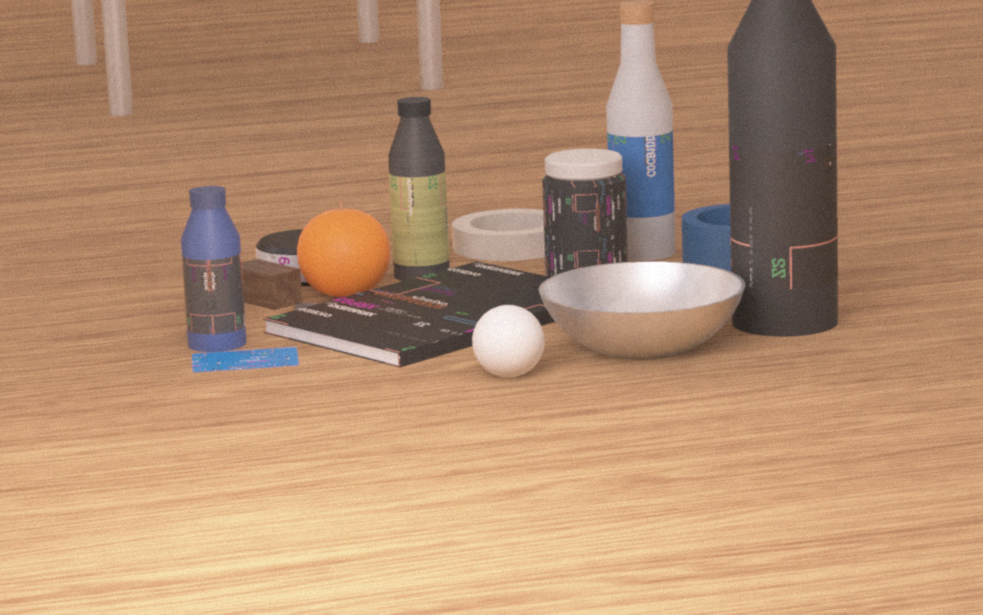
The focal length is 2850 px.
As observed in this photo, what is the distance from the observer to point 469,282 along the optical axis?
98.26 inches

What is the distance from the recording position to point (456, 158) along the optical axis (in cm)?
307.1

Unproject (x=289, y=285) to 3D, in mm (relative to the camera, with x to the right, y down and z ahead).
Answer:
(-176, -19, 2486)

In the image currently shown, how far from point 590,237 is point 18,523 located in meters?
0.714

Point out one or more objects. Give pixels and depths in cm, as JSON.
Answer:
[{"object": "ball", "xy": [508, 341], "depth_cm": 221.6}]

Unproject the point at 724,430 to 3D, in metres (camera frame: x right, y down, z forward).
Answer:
(0.171, 0.090, 2.093)

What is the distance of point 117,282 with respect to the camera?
8.521 feet

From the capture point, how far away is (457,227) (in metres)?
2.649

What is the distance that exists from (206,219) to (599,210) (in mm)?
362

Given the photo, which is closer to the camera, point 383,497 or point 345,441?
point 383,497

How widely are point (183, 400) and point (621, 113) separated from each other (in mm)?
556

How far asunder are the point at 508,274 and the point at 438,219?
0.085 metres

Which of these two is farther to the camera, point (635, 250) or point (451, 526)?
point (635, 250)

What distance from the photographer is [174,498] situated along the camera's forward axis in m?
1.989

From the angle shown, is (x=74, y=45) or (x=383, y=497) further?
(x=74, y=45)

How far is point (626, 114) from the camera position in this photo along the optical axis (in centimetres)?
256.8

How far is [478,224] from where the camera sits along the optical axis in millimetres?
2690

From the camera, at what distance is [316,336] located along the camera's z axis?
7.741ft
